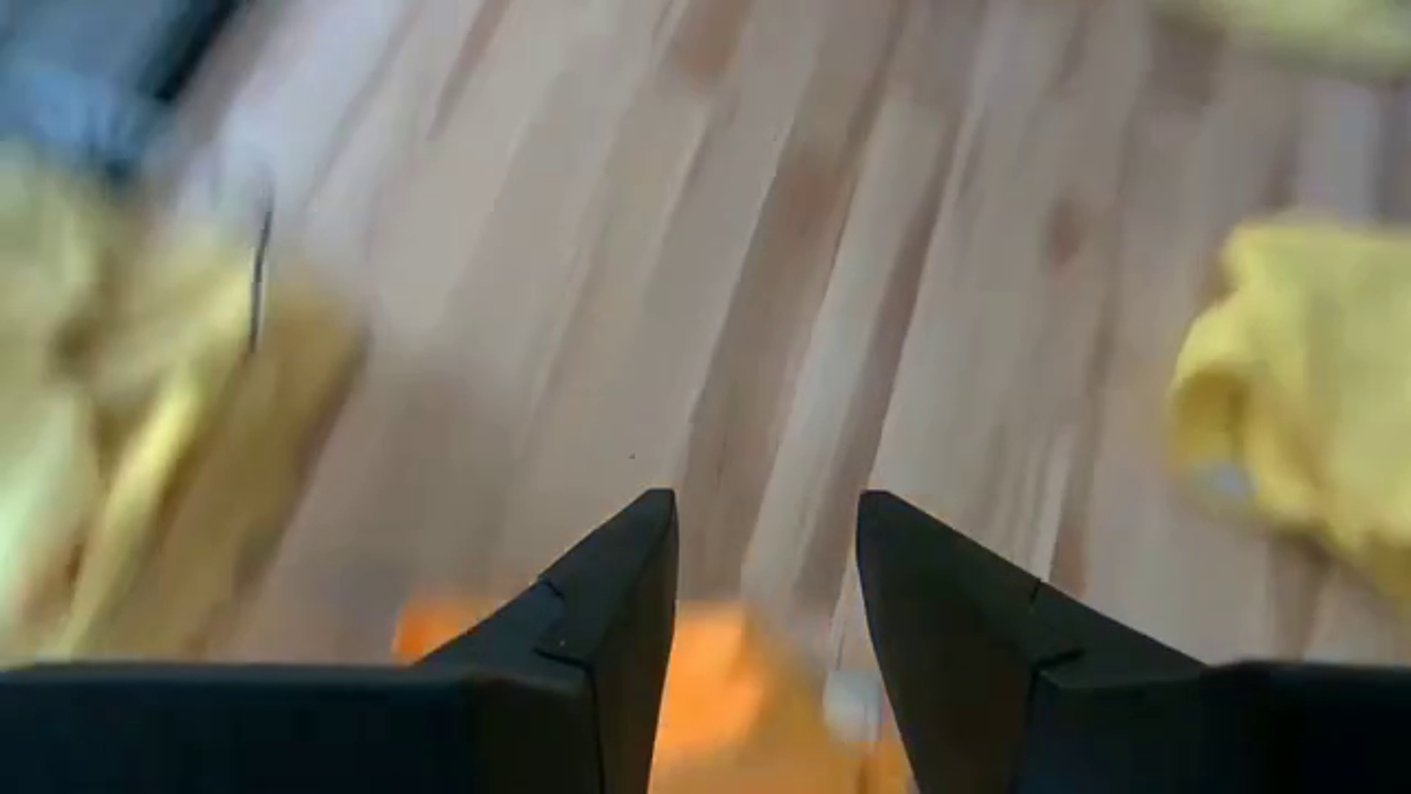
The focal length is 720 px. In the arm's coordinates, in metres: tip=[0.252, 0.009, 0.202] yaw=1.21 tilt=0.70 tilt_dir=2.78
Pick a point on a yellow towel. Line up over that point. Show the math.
Yellow towel: at (1304, 409)
Spot straight below the gripper: (736, 615)
Offset right in the picture ≈ 0.256 m
Offset up in the picture ≈ 0.087 m
Picture right, in the arm's axes = (cos(yaw), sin(yaw)) = (cos(1.21), sin(1.21)) = (0.353, 0.936)
Picture up, in the arm's axes = (-sin(yaw), cos(yaw)) = (-0.936, 0.353)
Move = offset right × picture right + offset up × picture up = 0.256 × (0.353, 0.936) + 0.087 × (-0.936, 0.353) = (0.009, 0.270) m
Target = tip + move = (0.252, 0.009) + (0.009, 0.270) = (0.261, 0.279) m
Distance to move = √(0.009² + 0.270²) = 0.270 m
Already lined up (within 0.02 m)? 0.270 ≥ 0.02, so no
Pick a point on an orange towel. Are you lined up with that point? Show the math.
Orange towel: at (717, 684)
Spot straight below the gripper: (736, 615)
Offset right in the picture ≈ -0.008 m
Offset up in the picture ≈ -0.028 m
Picture right, in the arm's axes = (cos(yaw), sin(yaw)) = (cos(1.21), sin(1.21)) = (0.353, 0.936)
Picture up, in the arm's axes = (-sin(yaw), cos(yaw)) = (-0.936, 0.353)
Move = offset right × picture right + offset up × picture up = -0.008 × (0.353, 0.936) + (-0.028) × (-0.936, 0.353) = (0.023, -0.017) m
Target = tip + move = (0.252, 0.009) + (0.023, -0.017) = (0.275, -0.008) m
Distance to move = √(0.023² + (-0.017)²) = 0.029 m
Lined up (within 0.02 m)? 0.029 ≥ 0.02, so no
